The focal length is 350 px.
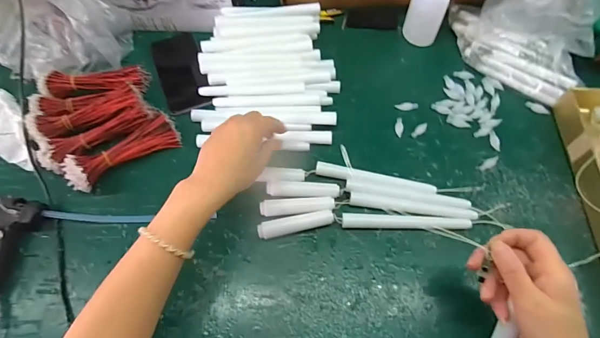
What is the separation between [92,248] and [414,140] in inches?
17.03

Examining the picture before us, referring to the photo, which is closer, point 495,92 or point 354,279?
point 354,279

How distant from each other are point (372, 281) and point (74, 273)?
0.341m

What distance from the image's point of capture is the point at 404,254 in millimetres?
402

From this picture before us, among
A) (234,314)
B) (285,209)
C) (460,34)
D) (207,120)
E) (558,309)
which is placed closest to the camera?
(558,309)

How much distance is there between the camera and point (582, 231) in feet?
1.366

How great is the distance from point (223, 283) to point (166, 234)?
0.111 metres

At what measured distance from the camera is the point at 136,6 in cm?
54.2

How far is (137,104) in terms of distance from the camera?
0.479 meters

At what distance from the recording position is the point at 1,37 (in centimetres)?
47.7

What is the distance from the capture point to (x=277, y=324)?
366mm

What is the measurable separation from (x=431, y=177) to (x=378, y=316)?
190 millimetres

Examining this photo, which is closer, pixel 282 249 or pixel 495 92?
pixel 282 249

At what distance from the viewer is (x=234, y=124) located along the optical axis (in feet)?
1.220

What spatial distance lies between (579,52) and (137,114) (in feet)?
2.099

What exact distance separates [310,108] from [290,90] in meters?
0.040

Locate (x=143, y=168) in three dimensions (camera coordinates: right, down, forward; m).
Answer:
(-0.212, -0.001, 0.469)

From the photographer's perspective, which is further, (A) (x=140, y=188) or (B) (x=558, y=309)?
(A) (x=140, y=188)

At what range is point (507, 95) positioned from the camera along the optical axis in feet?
1.677

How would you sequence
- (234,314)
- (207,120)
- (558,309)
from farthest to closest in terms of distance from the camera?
1. (207,120)
2. (234,314)
3. (558,309)

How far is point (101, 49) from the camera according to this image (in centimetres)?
49.8

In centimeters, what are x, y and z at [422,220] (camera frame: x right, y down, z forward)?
(14.9, 6.2, 42.1)

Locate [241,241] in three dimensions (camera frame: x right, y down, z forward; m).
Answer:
(-0.070, 0.086, 0.413)
